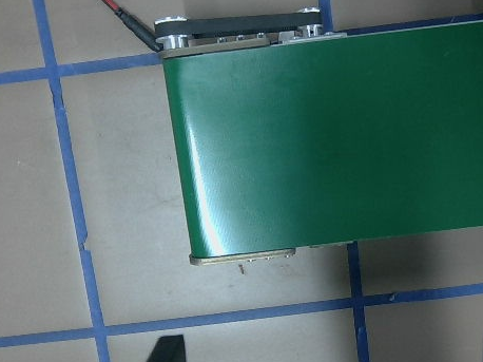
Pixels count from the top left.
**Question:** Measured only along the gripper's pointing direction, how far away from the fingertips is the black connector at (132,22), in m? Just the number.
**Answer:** 0.267

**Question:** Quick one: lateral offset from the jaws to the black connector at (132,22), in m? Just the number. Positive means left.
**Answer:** 0.149

